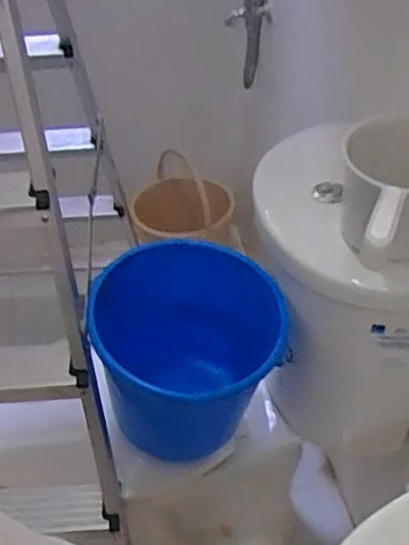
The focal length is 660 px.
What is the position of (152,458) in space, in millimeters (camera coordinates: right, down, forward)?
(-78, 276, 953)

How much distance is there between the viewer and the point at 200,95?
170.6 centimetres

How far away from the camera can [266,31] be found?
1547 mm

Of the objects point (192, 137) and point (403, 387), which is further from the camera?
point (192, 137)

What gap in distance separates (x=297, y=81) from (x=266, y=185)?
0.684 m

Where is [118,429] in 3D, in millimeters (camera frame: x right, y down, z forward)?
(-122, 223, 913)

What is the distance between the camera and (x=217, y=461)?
999 millimetres

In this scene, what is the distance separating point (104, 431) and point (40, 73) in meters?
0.641

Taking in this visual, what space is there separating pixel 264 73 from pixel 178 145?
31.5cm

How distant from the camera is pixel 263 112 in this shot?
5.692ft

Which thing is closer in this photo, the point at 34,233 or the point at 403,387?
the point at 403,387

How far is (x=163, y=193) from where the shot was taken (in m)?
1.936

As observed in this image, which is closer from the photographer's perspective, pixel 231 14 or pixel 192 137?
pixel 231 14

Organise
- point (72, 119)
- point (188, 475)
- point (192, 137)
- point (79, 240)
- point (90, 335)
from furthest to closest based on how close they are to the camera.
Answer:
point (192, 137) > point (79, 240) > point (72, 119) > point (188, 475) > point (90, 335)

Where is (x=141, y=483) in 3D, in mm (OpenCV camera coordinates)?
(-94, 319, 965)

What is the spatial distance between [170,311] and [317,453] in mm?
627

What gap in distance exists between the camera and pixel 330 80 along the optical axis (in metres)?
1.633

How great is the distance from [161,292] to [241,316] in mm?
133

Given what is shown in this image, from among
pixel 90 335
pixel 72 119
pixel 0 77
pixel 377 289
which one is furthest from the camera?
pixel 72 119

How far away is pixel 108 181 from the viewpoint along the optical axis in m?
1.508

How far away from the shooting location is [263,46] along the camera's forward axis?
1.590 metres

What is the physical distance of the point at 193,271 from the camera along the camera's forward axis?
1008mm

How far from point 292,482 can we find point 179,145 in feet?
3.060
